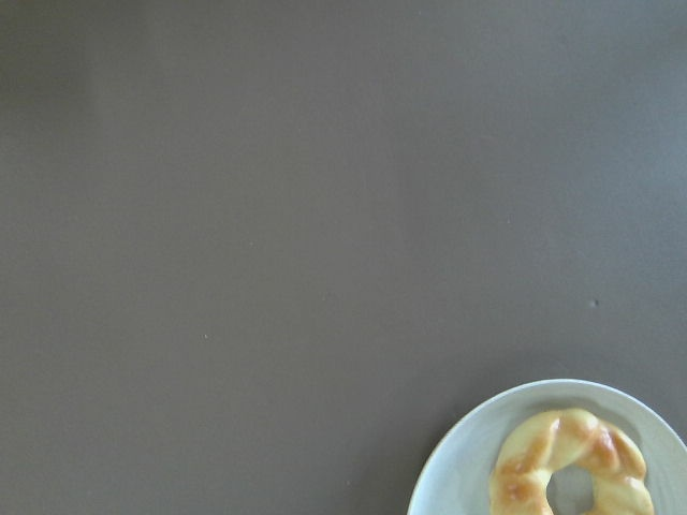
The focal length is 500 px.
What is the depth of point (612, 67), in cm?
36.7
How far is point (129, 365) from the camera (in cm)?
30.4
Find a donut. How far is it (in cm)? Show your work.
Position in the image: (552, 440)
Edges: (496, 461), (644, 461)
Size in the image = 644 - 496 = 148 px
Real size: about 9.3 cm
Distance = focal length * real size / size in the image = 500 * 9.3 / 148 = 31.4 cm
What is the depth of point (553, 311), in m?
0.34
